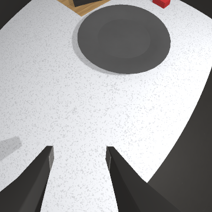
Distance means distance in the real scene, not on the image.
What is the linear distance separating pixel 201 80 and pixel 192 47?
109 millimetres

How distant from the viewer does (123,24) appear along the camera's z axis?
42.6 centimetres

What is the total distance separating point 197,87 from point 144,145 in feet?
0.69

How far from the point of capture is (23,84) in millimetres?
395

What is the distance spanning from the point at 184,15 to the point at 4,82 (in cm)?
64.7

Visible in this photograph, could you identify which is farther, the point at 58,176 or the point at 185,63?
the point at 185,63

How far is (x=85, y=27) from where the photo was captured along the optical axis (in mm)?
415

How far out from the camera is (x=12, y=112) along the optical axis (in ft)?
1.23

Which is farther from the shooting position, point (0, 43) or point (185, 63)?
point (0, 43)

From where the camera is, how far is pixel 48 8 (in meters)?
0.48

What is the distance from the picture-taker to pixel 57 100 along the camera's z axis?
1.230 ft

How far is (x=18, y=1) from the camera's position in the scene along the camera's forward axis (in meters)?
0.67

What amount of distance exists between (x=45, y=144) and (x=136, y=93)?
0.831 feet

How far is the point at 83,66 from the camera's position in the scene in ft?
1.30

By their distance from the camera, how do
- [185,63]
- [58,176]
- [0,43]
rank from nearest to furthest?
[58,176]
[185,63]
[0,43]

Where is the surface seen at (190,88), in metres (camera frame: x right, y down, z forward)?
(0.224, -0.046, 0.364)

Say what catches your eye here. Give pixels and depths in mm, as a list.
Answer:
- block [162,3]: 429 mm
- plate [123,39]: 409 mm

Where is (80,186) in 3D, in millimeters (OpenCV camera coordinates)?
(-53, 185, 315)
